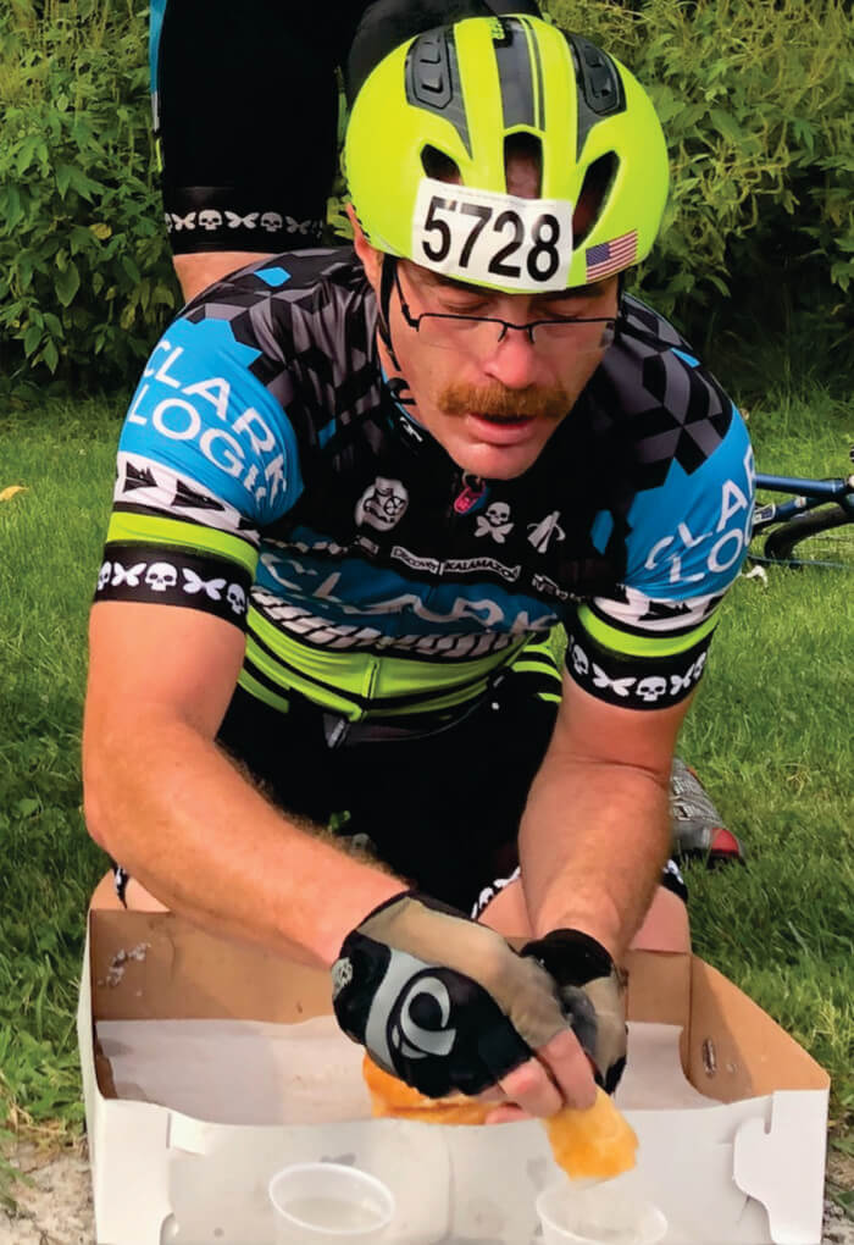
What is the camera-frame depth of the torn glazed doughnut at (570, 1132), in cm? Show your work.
Edges: (370, 1104), (638, 1142)
Real span across the line of sight ≈ 32.9 cm
Span in pixels = √((638 - 370)² + (1142 - 1104)²) = 271 px
Focal length ≈ 1760 px
Distance = focal length × real span / span in pixels = 1760 × 32.9 / 271 = 213.7 cm
